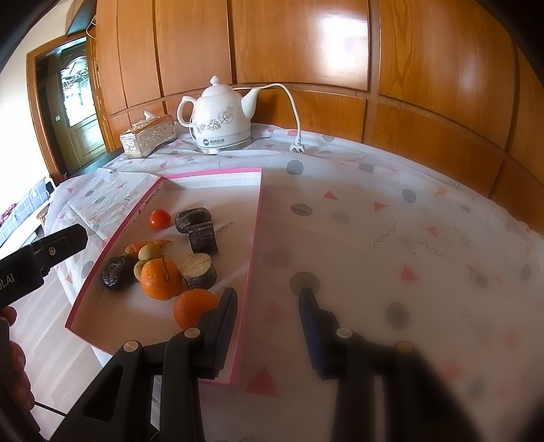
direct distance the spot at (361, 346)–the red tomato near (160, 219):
26.6 centimeters.
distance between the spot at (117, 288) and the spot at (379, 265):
29.7 centimeters.
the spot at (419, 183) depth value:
30.6 centimeters.
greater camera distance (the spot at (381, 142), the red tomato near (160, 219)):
The spot at (381, 142).
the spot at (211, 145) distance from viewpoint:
46.3 centimeters.
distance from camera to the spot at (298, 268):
21.5 centimeters.
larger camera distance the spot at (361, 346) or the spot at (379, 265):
The spot at (379, 265).
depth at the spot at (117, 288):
18.2 centimeters.
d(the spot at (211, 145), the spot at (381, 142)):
41.3 centimeters.
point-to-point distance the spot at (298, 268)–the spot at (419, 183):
30.0 centimeters.
